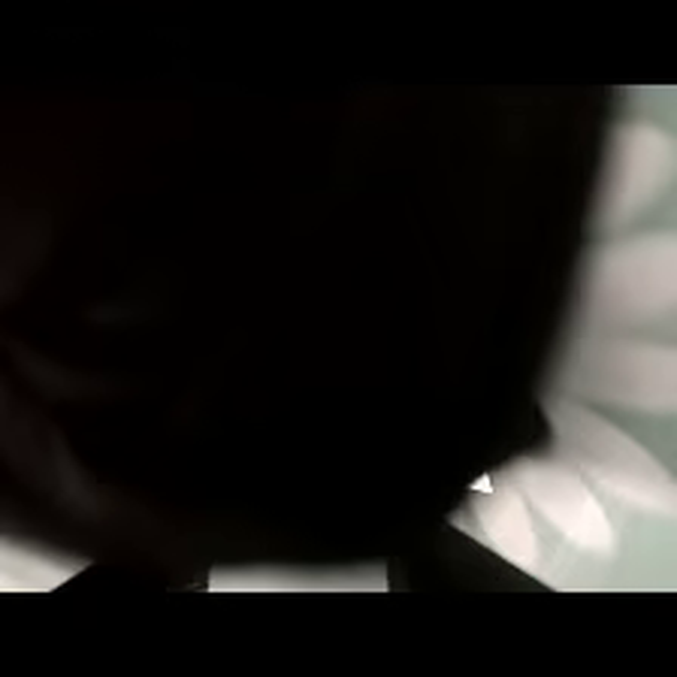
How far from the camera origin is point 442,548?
0.153 m

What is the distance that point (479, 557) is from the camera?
5.80 inches
